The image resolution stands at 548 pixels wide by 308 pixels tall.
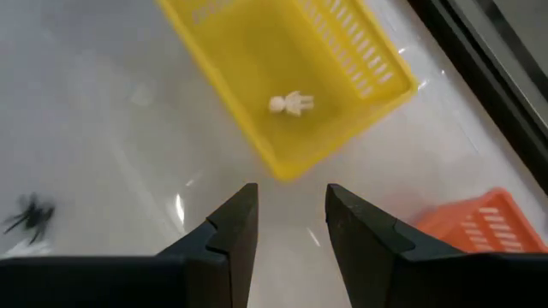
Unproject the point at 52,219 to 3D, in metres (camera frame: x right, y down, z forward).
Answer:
(-0.161, 0.048, 0.202)

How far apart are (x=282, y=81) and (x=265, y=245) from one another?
132mm

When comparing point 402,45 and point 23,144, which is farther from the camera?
point 402,45

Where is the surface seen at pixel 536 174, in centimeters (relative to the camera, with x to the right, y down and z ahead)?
(23.5, 1.9, 24.6)

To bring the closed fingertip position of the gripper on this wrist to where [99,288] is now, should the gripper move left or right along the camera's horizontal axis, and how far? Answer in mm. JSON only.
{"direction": "left", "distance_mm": 32}

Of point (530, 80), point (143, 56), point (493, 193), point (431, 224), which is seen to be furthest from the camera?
point (530, 80)

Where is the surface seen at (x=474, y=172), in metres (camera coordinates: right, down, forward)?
(0.178, 0.017, 0.243)

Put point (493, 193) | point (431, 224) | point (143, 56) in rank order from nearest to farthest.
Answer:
point (493, 193), point (431, 224), point (143, 56)

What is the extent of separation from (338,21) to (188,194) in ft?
0.57

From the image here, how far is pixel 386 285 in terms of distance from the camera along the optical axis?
65 millimetres

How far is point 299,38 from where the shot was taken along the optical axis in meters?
0.23

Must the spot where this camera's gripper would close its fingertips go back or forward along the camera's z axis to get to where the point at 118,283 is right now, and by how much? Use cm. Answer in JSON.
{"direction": "back", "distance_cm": 7.5}

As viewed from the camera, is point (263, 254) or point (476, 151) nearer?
point (263, 254)

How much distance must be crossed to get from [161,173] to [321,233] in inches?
5.30

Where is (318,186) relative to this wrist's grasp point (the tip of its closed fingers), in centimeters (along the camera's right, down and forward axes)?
(2.7, 0.9, 11.8)

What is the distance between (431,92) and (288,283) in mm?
204

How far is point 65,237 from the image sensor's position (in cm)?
20.2

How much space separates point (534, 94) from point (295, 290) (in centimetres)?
26.5

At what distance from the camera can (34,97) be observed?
8.24 inches

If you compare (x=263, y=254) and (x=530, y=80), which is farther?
(x=530, y=80)

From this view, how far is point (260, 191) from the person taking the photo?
221 mm

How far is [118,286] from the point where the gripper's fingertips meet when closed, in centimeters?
8.0

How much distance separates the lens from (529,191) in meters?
0.25

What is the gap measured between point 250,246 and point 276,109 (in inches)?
5.83

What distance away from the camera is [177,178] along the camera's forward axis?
215 millimetres

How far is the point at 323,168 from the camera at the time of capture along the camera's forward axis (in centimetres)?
22.9

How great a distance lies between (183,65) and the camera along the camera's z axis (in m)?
0.23
